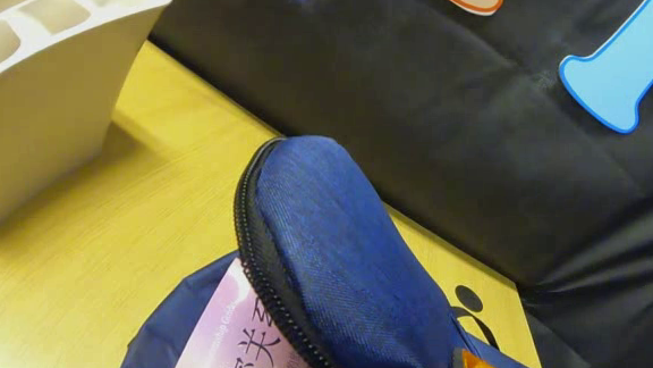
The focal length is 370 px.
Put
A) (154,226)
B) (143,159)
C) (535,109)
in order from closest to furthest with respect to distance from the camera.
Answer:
(154,226)
(143,159)
(535,109)

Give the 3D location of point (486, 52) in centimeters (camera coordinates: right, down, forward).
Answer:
(20.1, -20.4, 42.6)

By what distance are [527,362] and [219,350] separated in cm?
44.1

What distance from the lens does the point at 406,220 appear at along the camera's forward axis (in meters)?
0.582

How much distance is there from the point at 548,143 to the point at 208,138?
1.598 ft

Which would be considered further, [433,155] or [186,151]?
[433,155]

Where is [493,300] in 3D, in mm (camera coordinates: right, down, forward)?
(258, 215, 511)

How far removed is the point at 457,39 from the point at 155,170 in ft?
1.366

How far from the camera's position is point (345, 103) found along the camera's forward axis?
518mm

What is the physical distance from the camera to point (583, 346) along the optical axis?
23.41 inches

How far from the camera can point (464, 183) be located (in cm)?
52.5

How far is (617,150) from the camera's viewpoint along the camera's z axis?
1.381 feet

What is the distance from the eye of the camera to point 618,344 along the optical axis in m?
0.546

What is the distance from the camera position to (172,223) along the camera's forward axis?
0.351 m

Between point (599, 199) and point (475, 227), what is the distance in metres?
0.218

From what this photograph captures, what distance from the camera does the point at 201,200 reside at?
1.302 feet

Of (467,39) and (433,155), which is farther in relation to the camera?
(433,155)

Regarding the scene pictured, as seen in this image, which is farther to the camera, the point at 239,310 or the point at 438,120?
the point at 438,120

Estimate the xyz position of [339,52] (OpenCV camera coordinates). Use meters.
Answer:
(0.008, -0.206, 0.485)

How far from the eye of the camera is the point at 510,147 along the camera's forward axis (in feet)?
1.559

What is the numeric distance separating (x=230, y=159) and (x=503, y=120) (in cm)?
38.1

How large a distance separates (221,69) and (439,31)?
34.0 centimetres

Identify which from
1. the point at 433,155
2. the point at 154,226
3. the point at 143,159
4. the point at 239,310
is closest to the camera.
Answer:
the point at 239,310
